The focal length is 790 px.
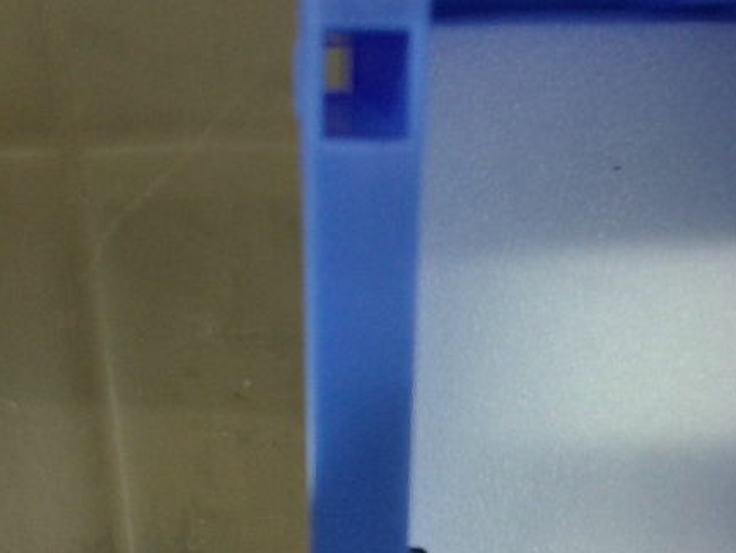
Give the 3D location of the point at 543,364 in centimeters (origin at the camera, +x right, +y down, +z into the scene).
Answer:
(7.7, 3.9, 35.1)

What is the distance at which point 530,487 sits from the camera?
0.376 meters

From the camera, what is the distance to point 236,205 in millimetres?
349

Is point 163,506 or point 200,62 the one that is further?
point 163,506

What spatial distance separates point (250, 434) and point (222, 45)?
0.594 ft

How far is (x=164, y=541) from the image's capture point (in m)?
0.399

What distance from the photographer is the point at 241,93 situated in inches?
13.20

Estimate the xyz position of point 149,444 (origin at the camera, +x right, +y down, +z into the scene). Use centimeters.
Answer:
(-10.8, 8.3, 38.3)

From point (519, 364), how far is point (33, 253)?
0.740ft

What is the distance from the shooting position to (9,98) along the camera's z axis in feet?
1.098

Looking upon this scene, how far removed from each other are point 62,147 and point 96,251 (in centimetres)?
4.8

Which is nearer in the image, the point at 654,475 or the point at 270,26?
the point at 270,26

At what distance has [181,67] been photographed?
0.332 meters

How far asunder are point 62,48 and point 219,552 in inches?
10.04

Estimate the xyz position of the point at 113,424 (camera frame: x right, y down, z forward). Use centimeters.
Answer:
(-12.5, 7.3, 37.9)

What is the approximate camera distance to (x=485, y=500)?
37.8cm

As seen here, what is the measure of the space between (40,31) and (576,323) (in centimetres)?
25.8

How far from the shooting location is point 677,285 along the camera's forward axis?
1.111 ft

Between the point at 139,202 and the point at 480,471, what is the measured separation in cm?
20.1

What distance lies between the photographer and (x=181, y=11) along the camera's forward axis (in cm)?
32.6

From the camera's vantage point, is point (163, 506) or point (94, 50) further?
point (163, 506)
